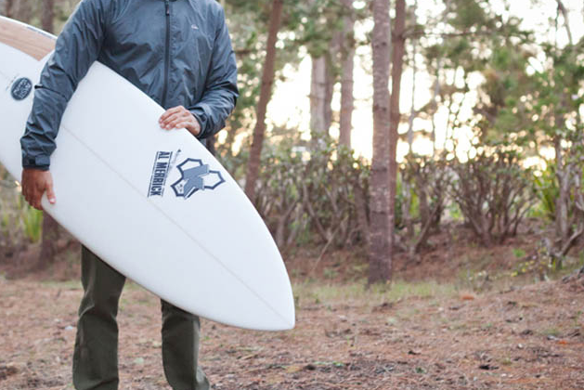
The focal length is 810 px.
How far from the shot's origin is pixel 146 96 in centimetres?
261

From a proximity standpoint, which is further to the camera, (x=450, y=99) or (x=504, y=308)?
(x=450, y=99)

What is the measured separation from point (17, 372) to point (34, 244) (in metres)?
8.53

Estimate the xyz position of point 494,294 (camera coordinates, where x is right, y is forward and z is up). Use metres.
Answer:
(1.31, 5.29, -0.64)

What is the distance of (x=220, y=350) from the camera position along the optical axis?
14.1ft

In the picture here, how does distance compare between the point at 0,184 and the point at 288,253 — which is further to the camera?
the point at 0,184

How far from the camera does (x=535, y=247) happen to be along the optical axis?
808cm

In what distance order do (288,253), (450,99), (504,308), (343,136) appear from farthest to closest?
(343,136), (288,253), (450,99), (504,308)

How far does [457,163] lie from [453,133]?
1.05ft

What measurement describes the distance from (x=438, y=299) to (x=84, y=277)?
3.47 metres

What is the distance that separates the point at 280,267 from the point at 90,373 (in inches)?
28.6

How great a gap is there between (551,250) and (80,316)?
17.8 feet

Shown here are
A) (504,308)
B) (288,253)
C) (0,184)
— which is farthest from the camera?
(0,184)

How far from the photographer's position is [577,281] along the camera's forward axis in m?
4.90

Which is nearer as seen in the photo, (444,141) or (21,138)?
(21,138)

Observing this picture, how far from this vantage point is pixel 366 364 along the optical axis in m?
3.68

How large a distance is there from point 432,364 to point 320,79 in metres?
16.8

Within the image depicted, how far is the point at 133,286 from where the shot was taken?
8.06m

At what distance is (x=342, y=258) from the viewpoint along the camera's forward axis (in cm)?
926

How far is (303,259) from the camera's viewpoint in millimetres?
9477

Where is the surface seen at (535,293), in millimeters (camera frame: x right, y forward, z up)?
(1460, 4919, -593)

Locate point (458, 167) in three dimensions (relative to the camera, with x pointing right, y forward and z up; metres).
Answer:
(1.71, 8.35, 0.28)

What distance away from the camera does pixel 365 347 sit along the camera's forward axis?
410 cm
